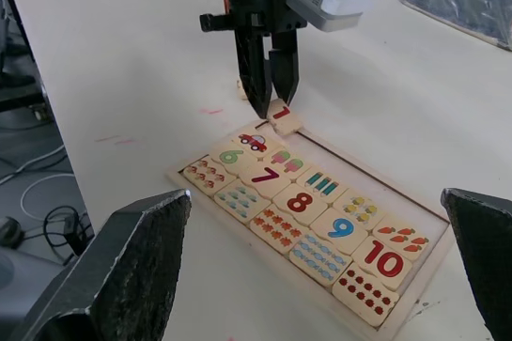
**Question:** If you swept your gaze across the photo from one side edge to the other, which edge, right or left, should you start from to reach the puzzle board at (351, 240) as late as possible?
**Answer:** left

**Question:** Which item needs only a narrow doorway for the arm to carry it through, the tile at (358, 288) or the puzzle board at (351, 240)?
**Answer:** the tile

**Question:** Would the puzzle board at (351, 240) slide through a gap that the tile at (358, 288) only barely fits through?
**Answer:** no

